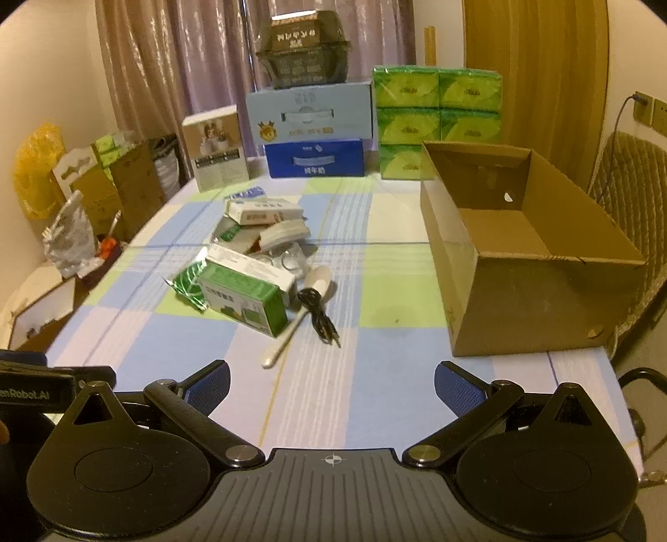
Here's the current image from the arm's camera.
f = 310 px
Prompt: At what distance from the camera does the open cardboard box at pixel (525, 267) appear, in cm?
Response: About 21.9 centimeters.

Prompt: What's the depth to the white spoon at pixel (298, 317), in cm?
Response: About 36.3 centimeters.

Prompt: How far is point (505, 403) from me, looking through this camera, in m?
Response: About 0.071 meters.

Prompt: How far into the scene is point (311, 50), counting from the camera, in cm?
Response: About 48.4 centimeters.

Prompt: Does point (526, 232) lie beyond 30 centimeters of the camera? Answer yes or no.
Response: Yes.

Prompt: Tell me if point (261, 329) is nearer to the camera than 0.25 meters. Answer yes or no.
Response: No.

